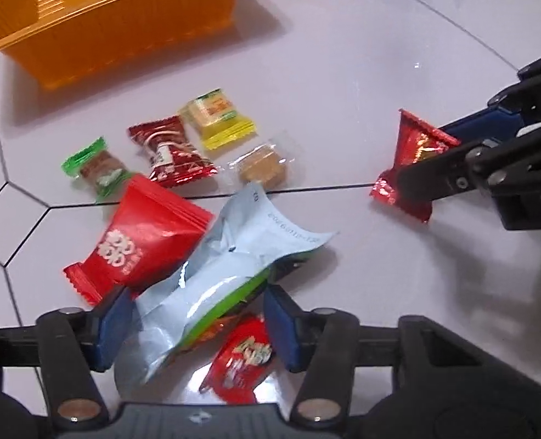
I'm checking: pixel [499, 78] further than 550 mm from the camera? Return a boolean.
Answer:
False
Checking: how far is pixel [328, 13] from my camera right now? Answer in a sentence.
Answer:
In this image, the depth of pixel [328, 13] is roughly 303 mm.
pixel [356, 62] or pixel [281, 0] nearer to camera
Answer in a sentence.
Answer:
Of pixel [281, 0] and pixel [356, 62], the one nearer the lens is pixel [356, 62].
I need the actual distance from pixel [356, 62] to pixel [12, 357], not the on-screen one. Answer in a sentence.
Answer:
From pixel [356, 62] to pixel [12, 357] it is 269 mm.
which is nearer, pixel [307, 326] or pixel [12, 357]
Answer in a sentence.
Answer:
The nearer to the camera, of pixel [307, 326] and pixel [12, 357], is pixel [12, 357].
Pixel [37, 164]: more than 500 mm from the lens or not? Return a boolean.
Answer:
False
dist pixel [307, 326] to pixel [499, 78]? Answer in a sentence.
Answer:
A string stretched from pixel [307, 326] to pixel [499, 78] would measure 266 mm.
